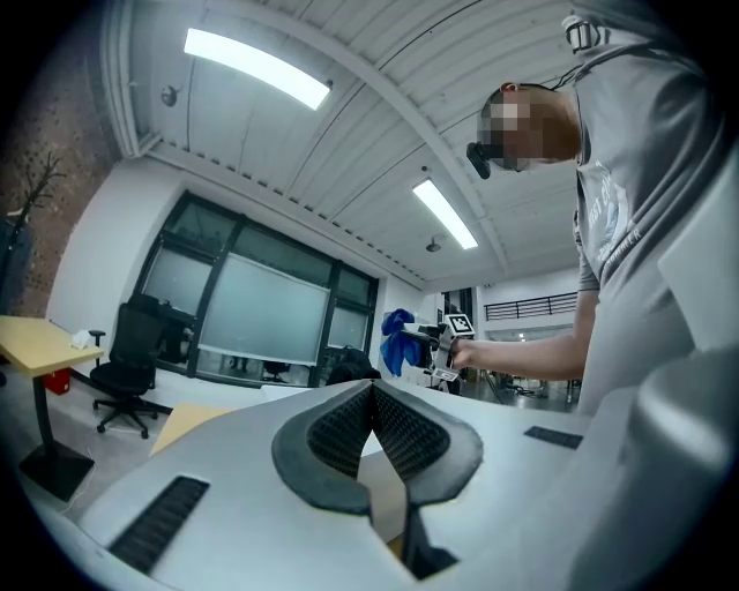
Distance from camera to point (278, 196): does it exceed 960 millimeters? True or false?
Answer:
True
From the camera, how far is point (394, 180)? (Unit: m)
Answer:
1.789
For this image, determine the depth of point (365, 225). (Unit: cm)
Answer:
263.2
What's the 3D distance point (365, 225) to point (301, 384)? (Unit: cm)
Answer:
275.7
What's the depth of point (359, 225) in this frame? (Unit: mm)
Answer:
2649
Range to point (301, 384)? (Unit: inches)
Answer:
99.0
